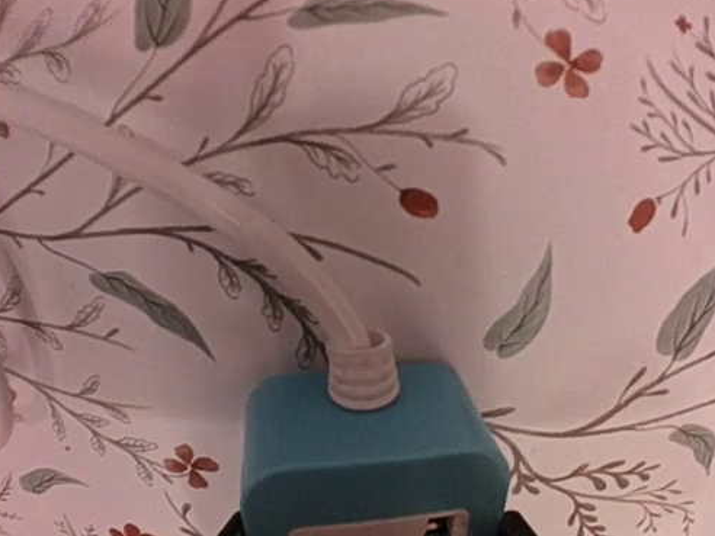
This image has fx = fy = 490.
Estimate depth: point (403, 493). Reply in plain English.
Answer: The distance between the lens and point (403, 493) is 0.078 m.
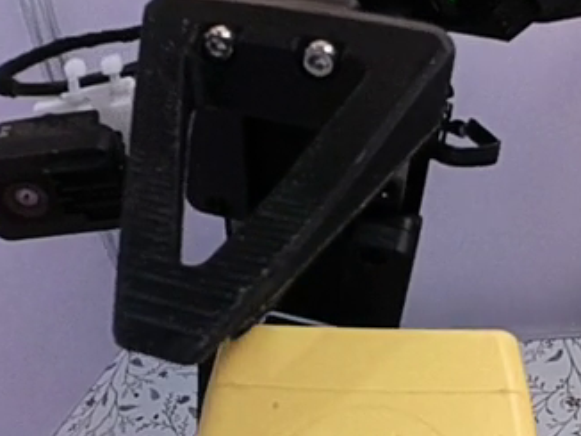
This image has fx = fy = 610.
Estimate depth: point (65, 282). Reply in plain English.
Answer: The distance between the lens and point (65, 282) is 0.790 m.
